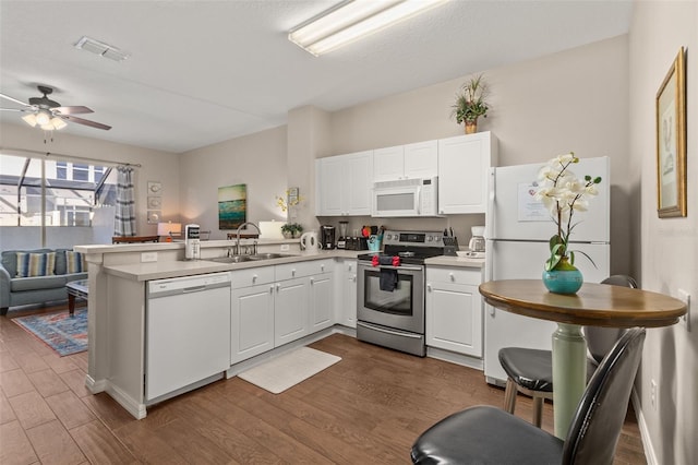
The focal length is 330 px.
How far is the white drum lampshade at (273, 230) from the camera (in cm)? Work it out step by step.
Edges: (258, 222), (285, 222)
True size: about 39.1 cm
Apparent size = 285 - 258 = 27 px
Distance = focal length * true size / apparent size = 330 * 39.1 / 27 = 477.9 cm
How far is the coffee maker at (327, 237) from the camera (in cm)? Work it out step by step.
Edges: (327, 225), (327, 249)
True size: about 33.4 cm
Apparent size = 249 - 225 = 24 px
Distance = focal length * true size / apparent size = 330 * 33.4 / 24 = 459.2 cm
